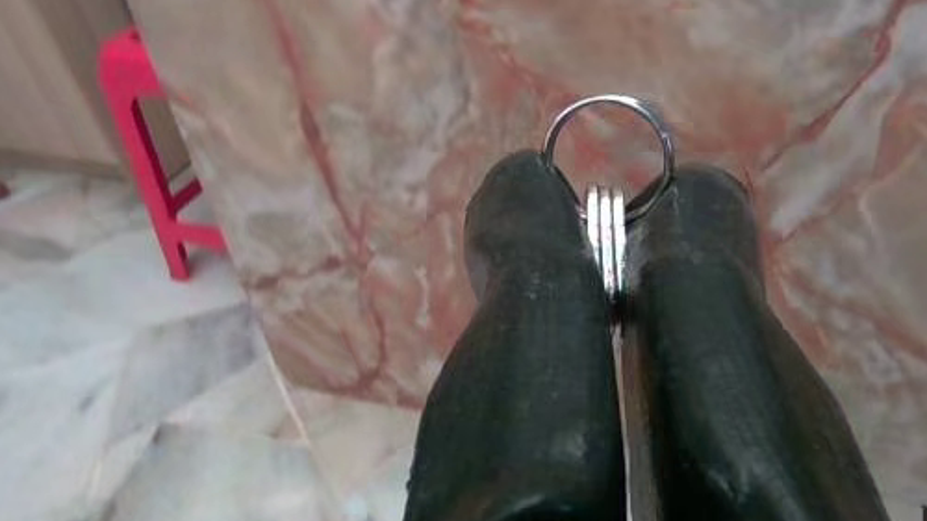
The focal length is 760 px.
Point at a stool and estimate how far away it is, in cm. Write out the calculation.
Position in the image: (119, 60)
Endpoints: (109, 41), (192, 243)
Apparent size = sqrt((192 - 109)^2 + (243 - 41)^2) = 218 px
Real size: about 33.9 cm
Distance from the camera = focal length * real size / apparent size = 760 * 33.9 / 218 = 118.2 cm
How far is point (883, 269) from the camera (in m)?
0.508
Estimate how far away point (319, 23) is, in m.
0.522
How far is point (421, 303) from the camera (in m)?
0.656
